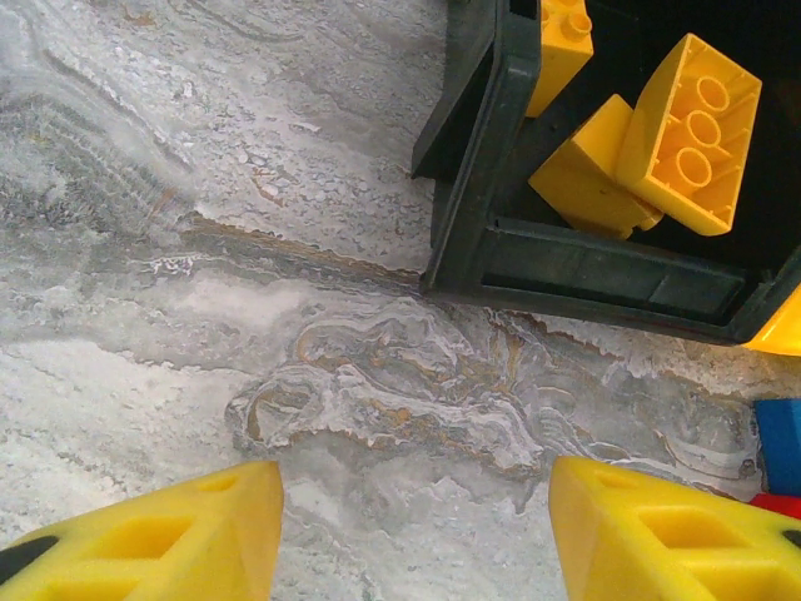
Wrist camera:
Can you tell me the distance from the gripper's fingers to the black plastic bin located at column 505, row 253 (millimetres)?
Answer: 72 mm
